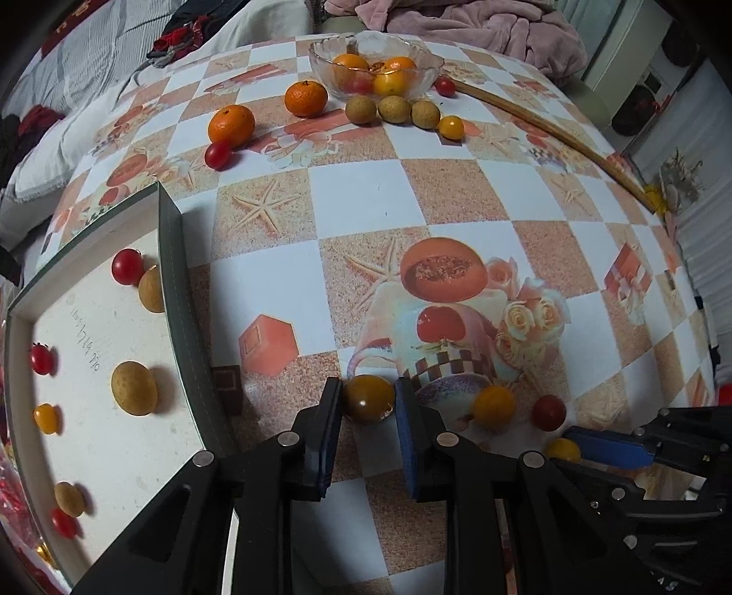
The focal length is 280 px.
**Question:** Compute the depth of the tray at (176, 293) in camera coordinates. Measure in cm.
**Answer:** 11.6 cm.

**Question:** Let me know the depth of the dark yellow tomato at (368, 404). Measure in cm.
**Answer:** 11.1 cm.

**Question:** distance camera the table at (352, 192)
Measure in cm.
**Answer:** 16.9 cm.

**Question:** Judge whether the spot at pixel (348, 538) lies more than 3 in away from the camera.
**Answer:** Yes.

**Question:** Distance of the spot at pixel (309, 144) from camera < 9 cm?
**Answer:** No.

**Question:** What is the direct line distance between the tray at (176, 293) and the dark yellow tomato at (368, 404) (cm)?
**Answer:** 10.6 cm.

